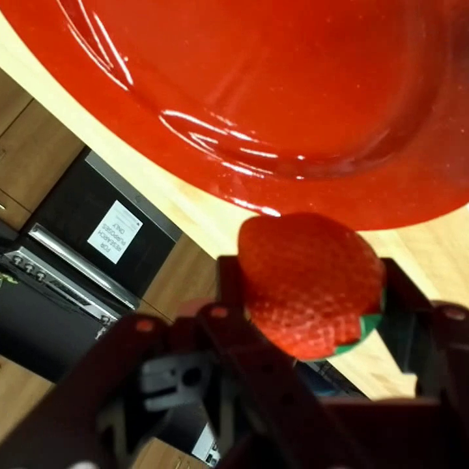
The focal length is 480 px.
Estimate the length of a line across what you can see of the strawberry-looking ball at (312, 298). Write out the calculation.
Physical size ≈ 4.8 cm
Endpoints: (308, 213), (316, 359)
Size in the image = sqrt((316 - 308)^2 + (359 - 213)^2) = 146 px
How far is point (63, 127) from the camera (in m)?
2.545
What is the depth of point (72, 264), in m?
2.455
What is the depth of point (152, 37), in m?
0.252
